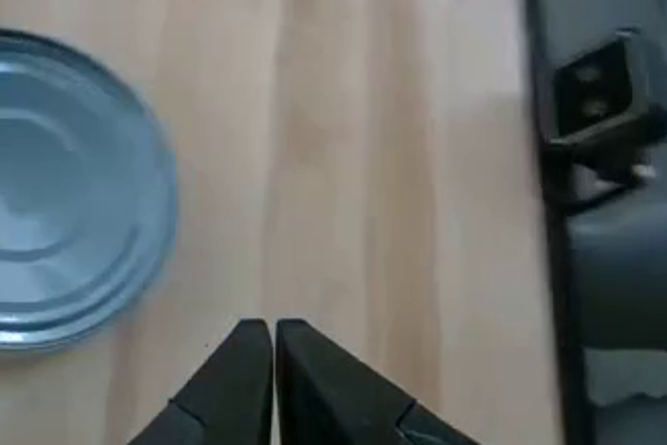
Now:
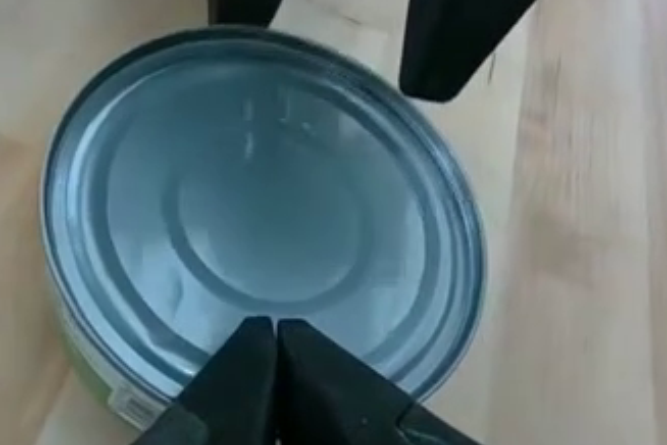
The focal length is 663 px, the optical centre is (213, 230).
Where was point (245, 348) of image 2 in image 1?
on the gripper
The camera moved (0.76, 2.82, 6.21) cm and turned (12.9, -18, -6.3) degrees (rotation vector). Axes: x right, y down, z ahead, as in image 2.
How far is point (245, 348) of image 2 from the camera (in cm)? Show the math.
Match in image 1: it moves with the camera, so can't triangulate
Estimated depth ≈ 9.2 cm
